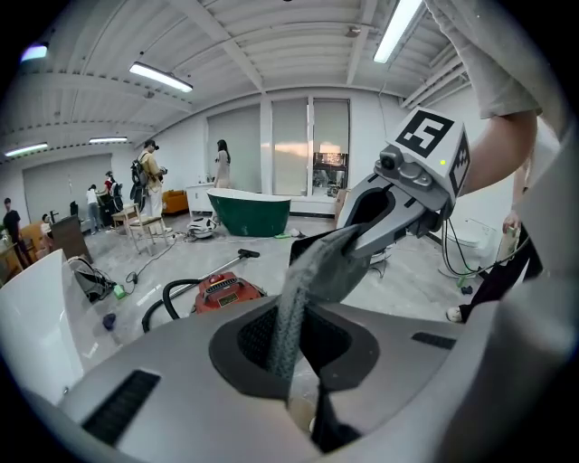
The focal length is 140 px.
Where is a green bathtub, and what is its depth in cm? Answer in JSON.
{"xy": [249, 212], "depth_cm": 172.7}
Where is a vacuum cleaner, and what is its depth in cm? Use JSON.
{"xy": [222, 292], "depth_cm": 39.3}
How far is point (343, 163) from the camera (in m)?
2.636
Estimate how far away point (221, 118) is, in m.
2.673
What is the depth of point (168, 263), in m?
1.225
